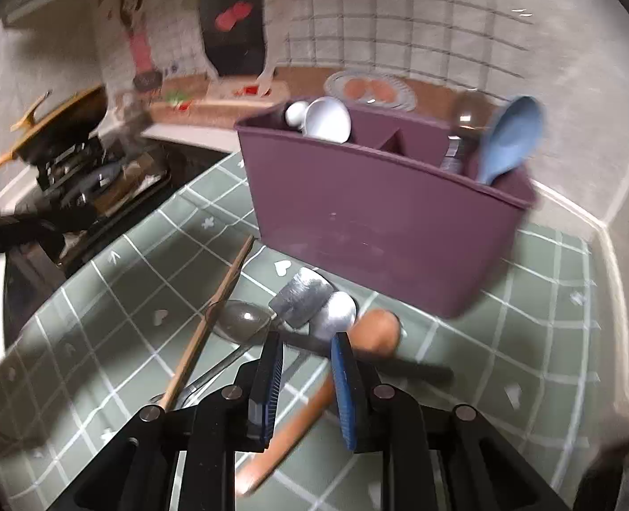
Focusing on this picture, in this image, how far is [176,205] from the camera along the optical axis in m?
0.276

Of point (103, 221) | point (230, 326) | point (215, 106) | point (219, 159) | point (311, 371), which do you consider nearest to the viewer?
point (311, 371)

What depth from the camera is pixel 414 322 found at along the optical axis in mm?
175

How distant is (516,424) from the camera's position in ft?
0.375

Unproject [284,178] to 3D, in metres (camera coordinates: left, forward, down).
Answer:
(0.019, 0.167, -0.049)

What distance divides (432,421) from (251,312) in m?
0.149

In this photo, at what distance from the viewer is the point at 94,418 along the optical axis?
12.3 cm

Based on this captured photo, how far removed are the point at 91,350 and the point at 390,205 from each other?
9.77 inches

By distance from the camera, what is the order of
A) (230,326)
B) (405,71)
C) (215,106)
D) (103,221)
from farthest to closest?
(215,106), (103,221), (405,71), (230,326)

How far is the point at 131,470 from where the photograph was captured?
0.038 m

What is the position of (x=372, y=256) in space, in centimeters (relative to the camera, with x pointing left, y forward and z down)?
(-3.7, 17.1, 0.1)

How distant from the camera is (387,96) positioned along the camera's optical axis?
26.5 centimetres

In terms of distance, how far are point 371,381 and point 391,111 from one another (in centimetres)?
18.3

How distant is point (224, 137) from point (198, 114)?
0.125m

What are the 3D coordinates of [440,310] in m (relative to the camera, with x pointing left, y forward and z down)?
(-0.086, 0.170, 0.037)

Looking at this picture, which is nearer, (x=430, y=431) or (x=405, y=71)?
(x=430, y=431)

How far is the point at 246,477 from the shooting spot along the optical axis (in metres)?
0.109

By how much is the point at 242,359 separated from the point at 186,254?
0.391 ft

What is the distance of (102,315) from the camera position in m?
0.185

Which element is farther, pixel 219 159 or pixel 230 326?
pixel 219 159

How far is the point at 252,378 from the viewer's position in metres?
0.083

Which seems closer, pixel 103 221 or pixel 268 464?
pixel 268 464

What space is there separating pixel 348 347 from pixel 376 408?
1.40 inches
